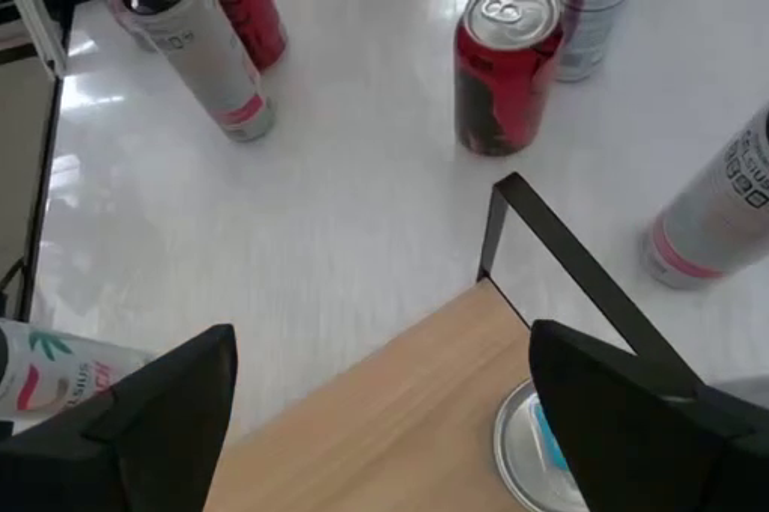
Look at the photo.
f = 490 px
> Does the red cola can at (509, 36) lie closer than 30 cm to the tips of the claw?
Yep.
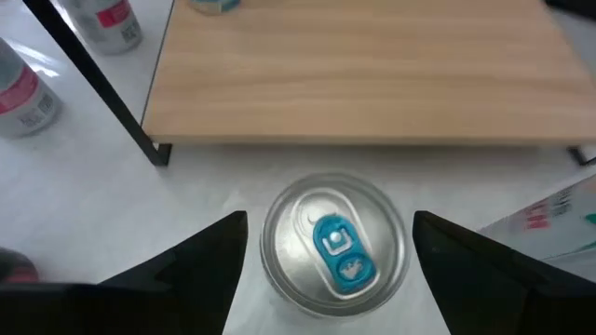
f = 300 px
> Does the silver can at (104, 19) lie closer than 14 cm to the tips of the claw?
Nope.
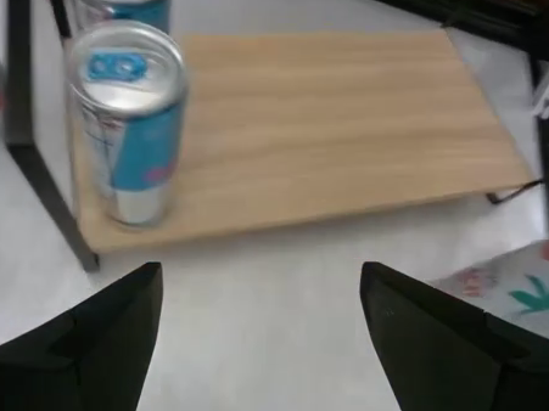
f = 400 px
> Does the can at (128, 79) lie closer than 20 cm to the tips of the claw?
Yep.
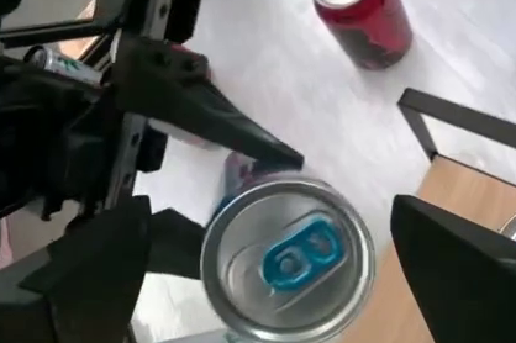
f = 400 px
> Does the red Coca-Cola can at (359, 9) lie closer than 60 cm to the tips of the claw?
Yep.
